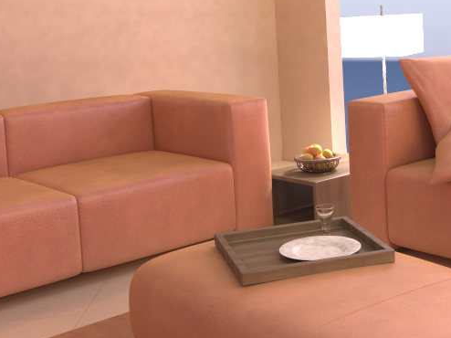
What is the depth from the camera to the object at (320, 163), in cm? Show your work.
Edges: (294, 160), (340, 159)
Actual size across the line of sight ~ 22.9 cm
Size in pixels = sqrt((340 - 294)**2 + (160 - 159)**2) = 46 px
Focal length ~ 810 px
Distance = focal length * actual size / size in pixels = 810 * 22.9 / 46 = 403.2 cm
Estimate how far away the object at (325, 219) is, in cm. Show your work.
Edges: (324, 203), (324, 234)
Actual size across the line of sight ~ 9.8 cm
Size in pixels = 234 - 203 = 31 px
Distance = focal length * actual size / size in pixels = 810 * 9.8 / 31 = 256.1 cm
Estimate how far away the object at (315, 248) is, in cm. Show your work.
Edges: (279, 252), (359, 242)
Actual size across the line of sight ~ 23.7 cm
Size in pixels = sqrt((359 - 279)**2 + (252 - 242)**2) = 81 px
Distance = focal length * actual size / size in pixels = 810 * 23.7 / 81 = 237.0 cm
